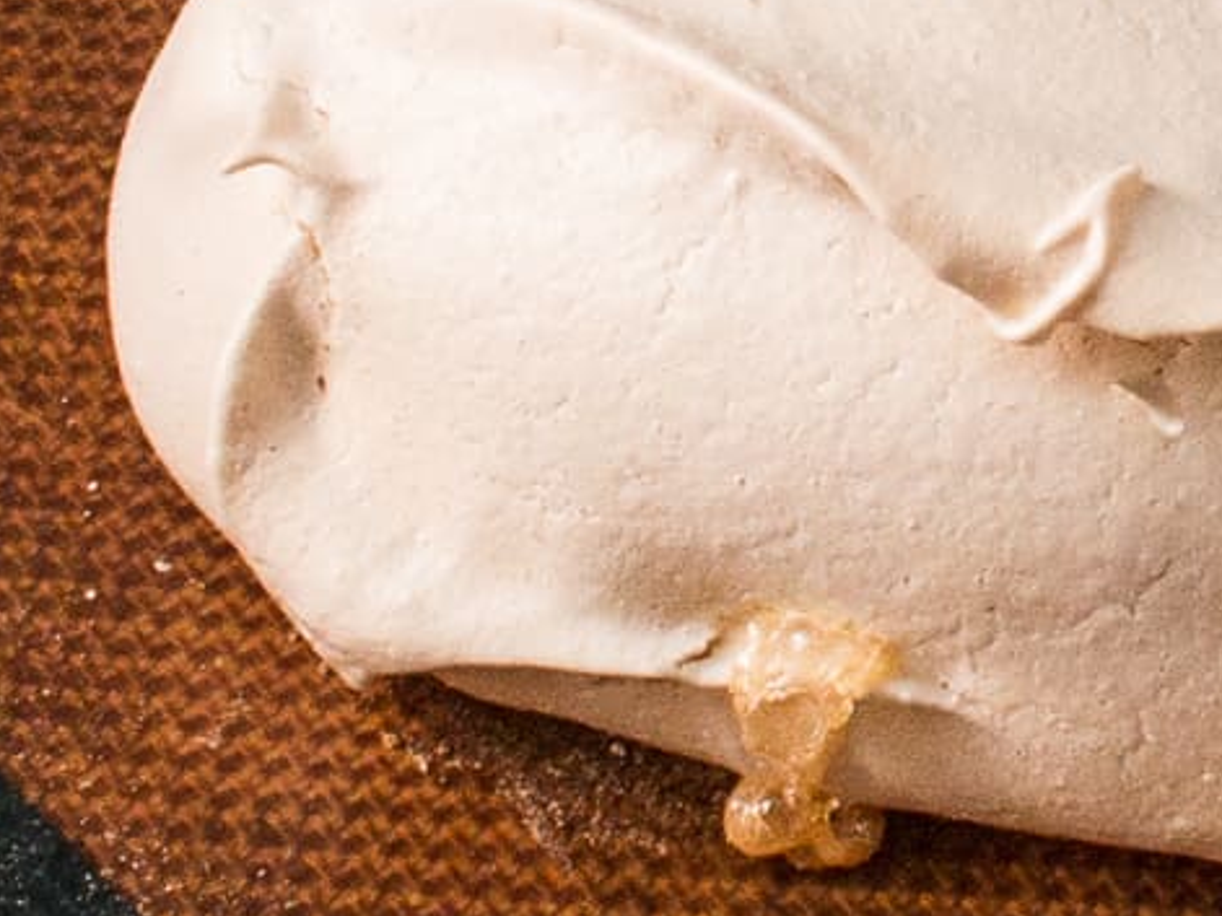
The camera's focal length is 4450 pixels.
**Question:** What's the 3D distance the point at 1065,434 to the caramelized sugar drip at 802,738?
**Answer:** Around 2.3 cm

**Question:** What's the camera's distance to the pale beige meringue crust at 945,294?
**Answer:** Around 24.1 cm

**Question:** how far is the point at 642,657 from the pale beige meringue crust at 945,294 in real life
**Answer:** Around 2.7 cm

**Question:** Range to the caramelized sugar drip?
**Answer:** Around 24.7 cm

